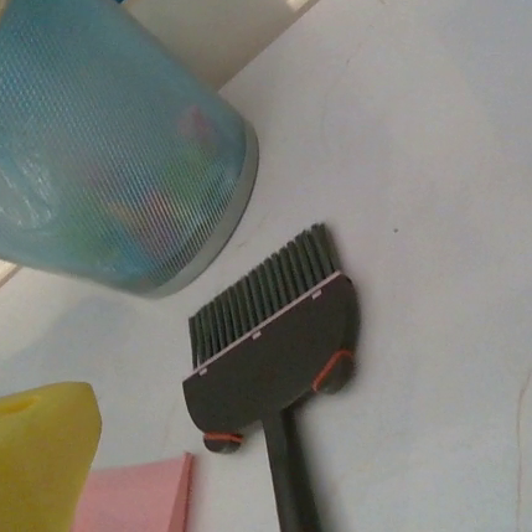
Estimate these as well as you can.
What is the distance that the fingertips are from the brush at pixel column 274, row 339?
9.5 in
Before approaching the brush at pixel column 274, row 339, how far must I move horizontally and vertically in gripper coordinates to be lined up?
left by 1.7 in / down by 5.4 in
